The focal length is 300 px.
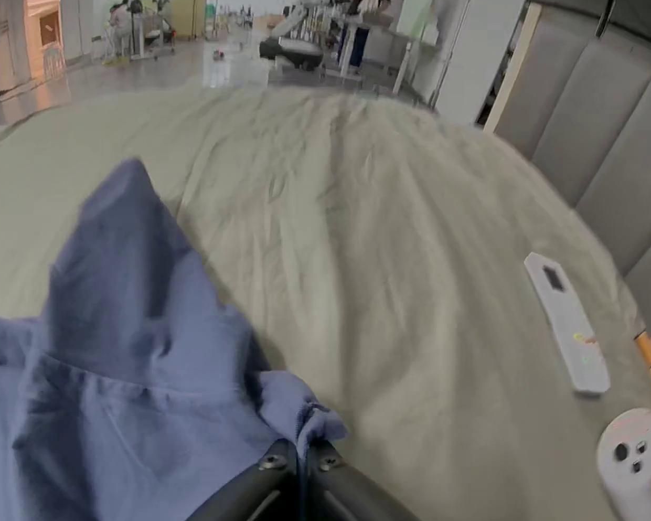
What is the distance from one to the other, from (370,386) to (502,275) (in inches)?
7.36

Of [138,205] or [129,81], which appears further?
[129,81]

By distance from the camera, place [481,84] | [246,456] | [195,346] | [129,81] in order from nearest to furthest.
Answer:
[246,456], [195,346], [481,84], [129,81]

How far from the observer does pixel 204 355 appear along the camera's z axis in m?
0.131

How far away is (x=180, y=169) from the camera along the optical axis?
27.2cm

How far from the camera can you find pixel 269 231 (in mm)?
225

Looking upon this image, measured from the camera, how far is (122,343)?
0.130 meters

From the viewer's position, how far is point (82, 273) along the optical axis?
0.457ft

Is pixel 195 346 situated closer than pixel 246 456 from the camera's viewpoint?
No

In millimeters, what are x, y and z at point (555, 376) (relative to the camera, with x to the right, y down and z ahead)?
(192, 84, 185)

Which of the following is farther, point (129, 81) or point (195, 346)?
point (129, 81)

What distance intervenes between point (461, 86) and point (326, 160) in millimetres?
2462

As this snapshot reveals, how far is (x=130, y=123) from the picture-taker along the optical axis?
13.98 inches

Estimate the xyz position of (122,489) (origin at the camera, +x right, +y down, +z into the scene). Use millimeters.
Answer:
(-94, 102, 86)

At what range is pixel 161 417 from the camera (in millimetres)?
113

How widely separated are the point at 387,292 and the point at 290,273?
69 millimetres

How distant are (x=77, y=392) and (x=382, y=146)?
43.4cm

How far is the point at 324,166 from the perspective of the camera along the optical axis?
321 mm

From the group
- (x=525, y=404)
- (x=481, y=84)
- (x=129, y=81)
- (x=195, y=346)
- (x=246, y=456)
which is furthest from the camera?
(x=129, y=81)

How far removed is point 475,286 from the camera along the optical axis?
9.18 inches

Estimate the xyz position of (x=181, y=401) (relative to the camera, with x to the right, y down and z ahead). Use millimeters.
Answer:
(-68, 65, 118)

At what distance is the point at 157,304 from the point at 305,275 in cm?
9.7

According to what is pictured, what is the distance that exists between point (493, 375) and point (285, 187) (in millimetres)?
232
